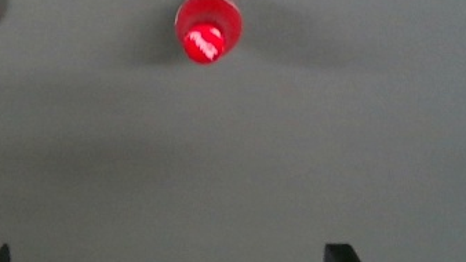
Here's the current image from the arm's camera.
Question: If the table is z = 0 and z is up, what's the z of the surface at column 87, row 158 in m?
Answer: Its height is 0.000 meters.

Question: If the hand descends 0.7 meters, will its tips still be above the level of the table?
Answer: no

